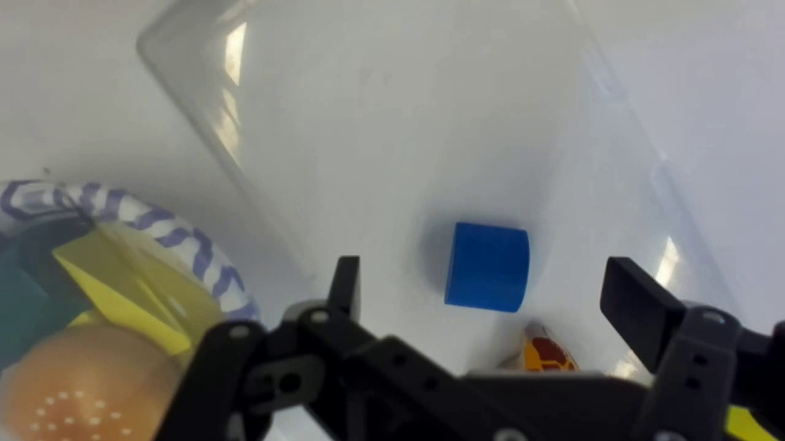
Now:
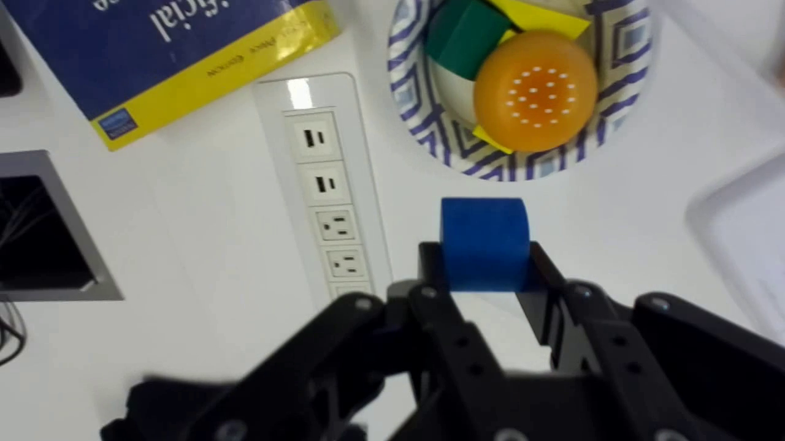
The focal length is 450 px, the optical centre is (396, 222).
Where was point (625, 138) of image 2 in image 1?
out of view
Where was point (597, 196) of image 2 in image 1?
out of view
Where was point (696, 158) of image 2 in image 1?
out of view
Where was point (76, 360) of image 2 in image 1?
out of view
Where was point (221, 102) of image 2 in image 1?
out of view
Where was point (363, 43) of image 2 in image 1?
out of view
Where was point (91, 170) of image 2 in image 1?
out of view
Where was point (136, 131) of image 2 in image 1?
out of view
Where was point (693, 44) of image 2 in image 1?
hidden
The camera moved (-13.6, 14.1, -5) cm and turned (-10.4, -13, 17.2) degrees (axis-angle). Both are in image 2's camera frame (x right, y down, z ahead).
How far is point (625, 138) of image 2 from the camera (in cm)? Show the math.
In image 1: out of view, so can't triangulate
Estimated depth ≈ 30.8 cm
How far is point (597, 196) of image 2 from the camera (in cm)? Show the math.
In image 1: out of view, so can't triangulate
Estimated depth ≈ 33.1 cm
